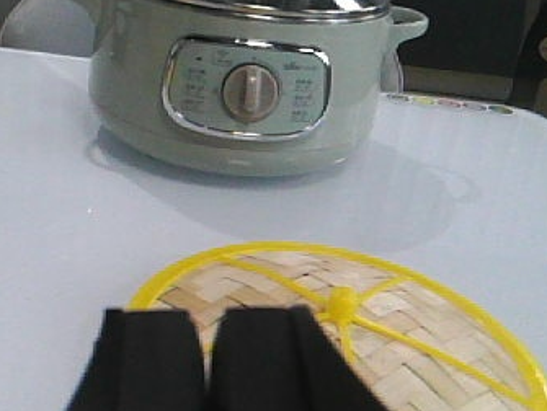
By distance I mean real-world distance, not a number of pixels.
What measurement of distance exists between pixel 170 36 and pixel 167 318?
0.47 meters

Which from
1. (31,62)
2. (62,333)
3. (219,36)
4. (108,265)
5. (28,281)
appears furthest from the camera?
(31,62)

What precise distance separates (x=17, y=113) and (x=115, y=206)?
19.1cm

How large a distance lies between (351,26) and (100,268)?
25.4 cm

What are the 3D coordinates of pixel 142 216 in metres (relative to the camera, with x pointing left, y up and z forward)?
(0.091, -0.008, 0.558)

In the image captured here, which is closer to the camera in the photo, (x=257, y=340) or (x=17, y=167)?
(x=257, y=340)

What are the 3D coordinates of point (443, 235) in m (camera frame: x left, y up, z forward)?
(-0.123, -0.021, 0.606)

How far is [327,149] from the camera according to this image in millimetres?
617

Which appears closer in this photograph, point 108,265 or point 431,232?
point 108,265

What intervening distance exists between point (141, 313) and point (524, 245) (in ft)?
1.76

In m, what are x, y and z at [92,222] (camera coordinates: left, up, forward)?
(0.123, -0.012, 0.540)

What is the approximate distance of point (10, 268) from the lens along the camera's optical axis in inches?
18.69

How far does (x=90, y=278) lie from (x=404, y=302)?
183mm

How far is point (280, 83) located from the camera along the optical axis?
22.34 inches

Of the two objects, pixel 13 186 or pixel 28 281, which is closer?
pixel 28 281

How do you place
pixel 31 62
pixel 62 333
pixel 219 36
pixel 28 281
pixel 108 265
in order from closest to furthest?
1. pixel 62 333
2. pixel 28 281
3. pixel 108 265
4. pixel 219 36
5. pixel 31 62

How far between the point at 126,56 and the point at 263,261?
0.21 meters

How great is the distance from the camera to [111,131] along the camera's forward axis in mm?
626

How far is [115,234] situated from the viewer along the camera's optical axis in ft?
1.75

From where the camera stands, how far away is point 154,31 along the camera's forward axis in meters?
0.57

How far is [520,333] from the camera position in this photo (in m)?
0.50

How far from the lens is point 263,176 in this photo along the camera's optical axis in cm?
64.8

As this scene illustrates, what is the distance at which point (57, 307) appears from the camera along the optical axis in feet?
1.47
